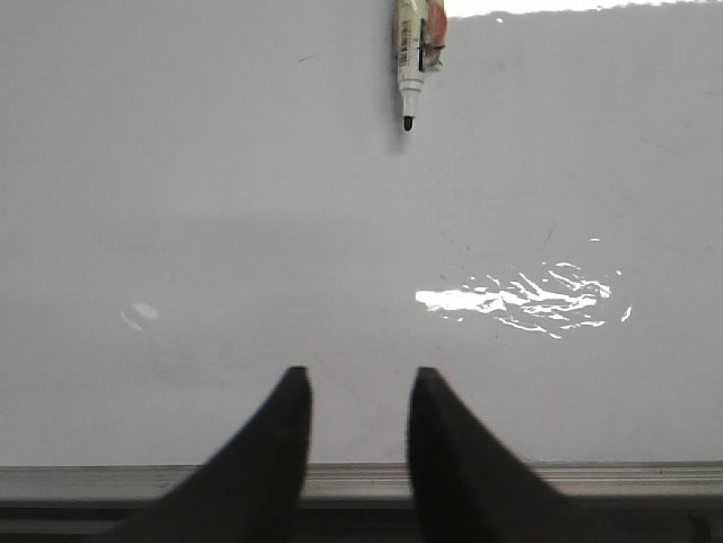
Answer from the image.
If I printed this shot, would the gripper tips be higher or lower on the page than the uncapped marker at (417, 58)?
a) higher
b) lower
b
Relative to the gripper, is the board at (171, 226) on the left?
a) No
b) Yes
b
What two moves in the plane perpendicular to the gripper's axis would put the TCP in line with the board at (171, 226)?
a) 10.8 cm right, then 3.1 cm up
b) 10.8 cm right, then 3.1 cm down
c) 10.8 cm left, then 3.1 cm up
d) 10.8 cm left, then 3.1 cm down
d
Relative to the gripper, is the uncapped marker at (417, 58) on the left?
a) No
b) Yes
a
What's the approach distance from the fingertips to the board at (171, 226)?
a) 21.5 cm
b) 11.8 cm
a
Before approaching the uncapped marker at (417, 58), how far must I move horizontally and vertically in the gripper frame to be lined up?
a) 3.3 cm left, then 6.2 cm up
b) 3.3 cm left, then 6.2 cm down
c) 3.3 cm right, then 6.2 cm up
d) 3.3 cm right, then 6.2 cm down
c
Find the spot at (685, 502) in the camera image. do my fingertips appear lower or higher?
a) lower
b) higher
b
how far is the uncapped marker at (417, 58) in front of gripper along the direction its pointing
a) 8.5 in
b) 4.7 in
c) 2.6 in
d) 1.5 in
a
